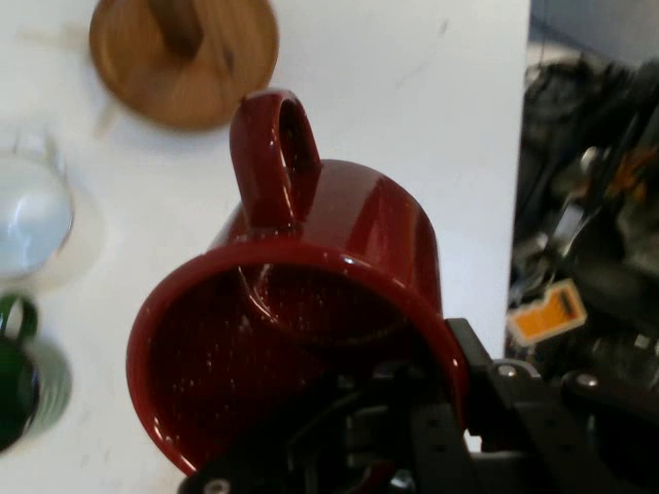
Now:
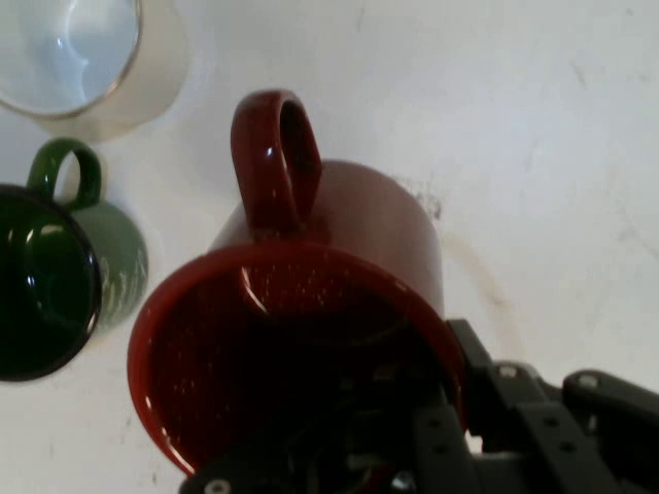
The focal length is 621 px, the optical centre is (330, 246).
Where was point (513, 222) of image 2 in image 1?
hidden
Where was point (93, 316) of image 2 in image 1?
[31, 416]
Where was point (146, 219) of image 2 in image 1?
[71, 351]
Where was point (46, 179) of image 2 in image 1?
[2, 321]
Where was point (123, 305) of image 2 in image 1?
[52, 415]
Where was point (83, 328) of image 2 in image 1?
[24, 427]
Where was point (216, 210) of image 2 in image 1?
[126, 340]
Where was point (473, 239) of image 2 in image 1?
hidden
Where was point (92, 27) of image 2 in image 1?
[34, 216]
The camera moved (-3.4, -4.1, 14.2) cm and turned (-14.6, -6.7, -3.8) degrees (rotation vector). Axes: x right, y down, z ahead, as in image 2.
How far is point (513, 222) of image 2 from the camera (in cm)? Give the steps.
Match in image 1: hidden, so can't triangulate
Estimated depth ≈ 34.0 cm
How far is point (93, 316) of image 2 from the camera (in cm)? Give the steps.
Match in image 1: (31, 416)
Lens distortion: small
Without the rotation = (31, 416) rotated by (14.6, 6.7, 3.8) degrees = (119, 234)
Parallax in y = 234 − 316 = -82 px
Pixels from centre = 234 − 246 = -12 px
Depth = (focal length × move down − pixels from centre × move ahead) ÷ parallax = (621 × (-4.1) − (-12) × 14.2) ÷ (-82) = (-2546.1 − (-170.4)) ÷ (-82) = -2375.7 ÷ (-82) = 29.0 cm
